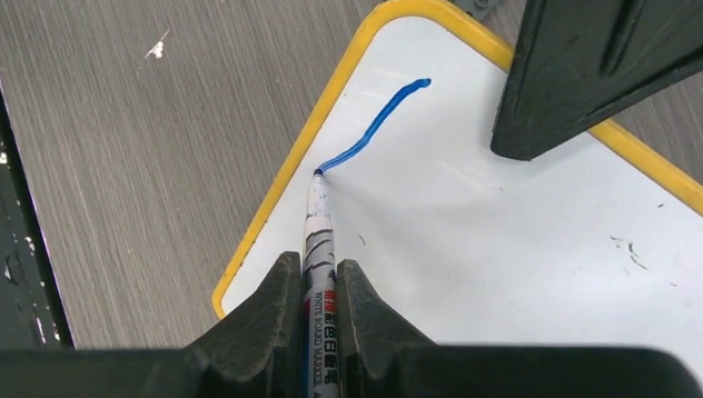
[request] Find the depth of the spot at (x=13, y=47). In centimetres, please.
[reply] It's about 29.4 cm away.
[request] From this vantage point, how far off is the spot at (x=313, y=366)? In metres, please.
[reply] I'd say 0.105 m.
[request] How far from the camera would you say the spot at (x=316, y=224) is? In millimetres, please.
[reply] About 155 mm.
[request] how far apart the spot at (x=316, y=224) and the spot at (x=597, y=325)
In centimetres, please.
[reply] Close to 10.1 cm.
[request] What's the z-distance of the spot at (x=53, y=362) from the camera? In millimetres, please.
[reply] The camera is 33 mm from the spot at (x=53, y=362).
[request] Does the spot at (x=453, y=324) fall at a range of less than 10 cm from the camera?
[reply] Nope
